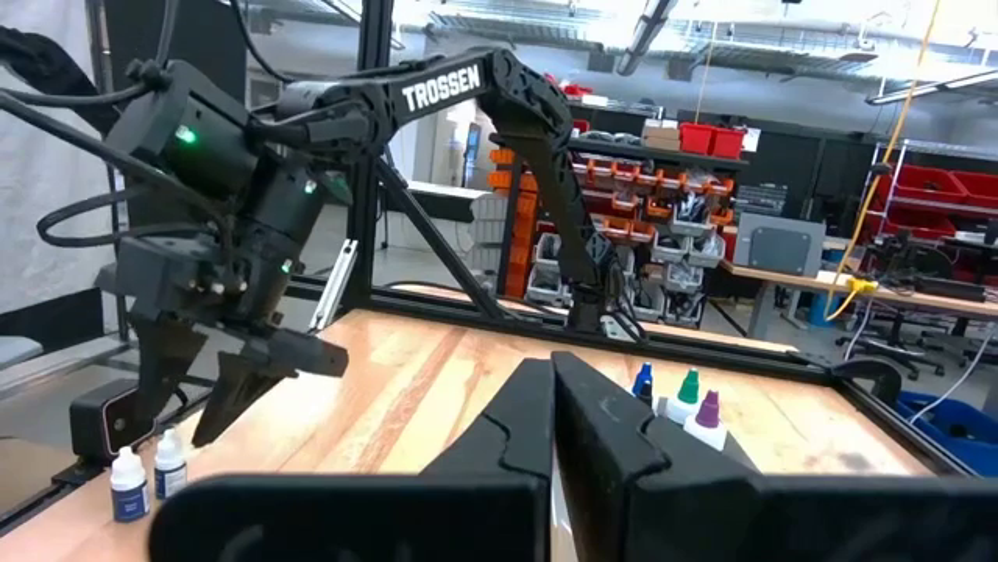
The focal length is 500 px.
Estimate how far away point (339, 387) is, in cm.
53.8
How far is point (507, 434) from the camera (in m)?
0.068
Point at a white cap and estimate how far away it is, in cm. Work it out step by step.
Location: (127, 467)
Edge pixels: (128, 447), (128, 489)
Size in pixels = 489 - 447 = 42 px
Physical size ≈ 2.6 cm
Distance from the camera = focal length · physical size / size in pixels = 500 · 2.6 / 42 = 31.0 cm
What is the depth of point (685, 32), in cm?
441.9
